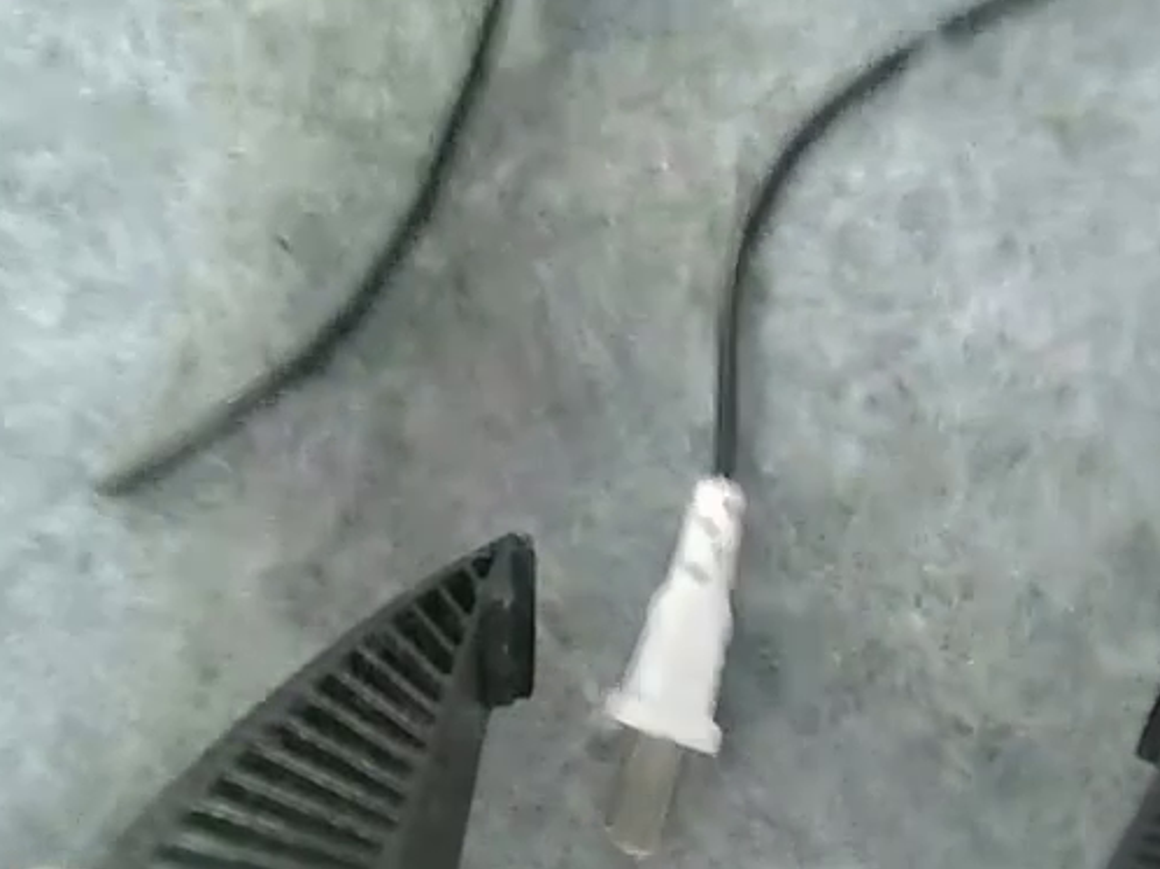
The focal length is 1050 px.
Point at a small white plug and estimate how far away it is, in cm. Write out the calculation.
Location: (665, 695)
Endpoints: (650, 851), (685, 515)
Apparent span = sqrt((685 - 650)^2 + (851 - 515)^2) = 338 px
Physical span ≈ 5.0 cm
Depth = focal length * physical span / apparent span = 1050 * 5.0 / 338 = 15.5 cm
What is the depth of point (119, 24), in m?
0.225
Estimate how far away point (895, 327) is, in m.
0.167
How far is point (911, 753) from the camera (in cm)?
15.2
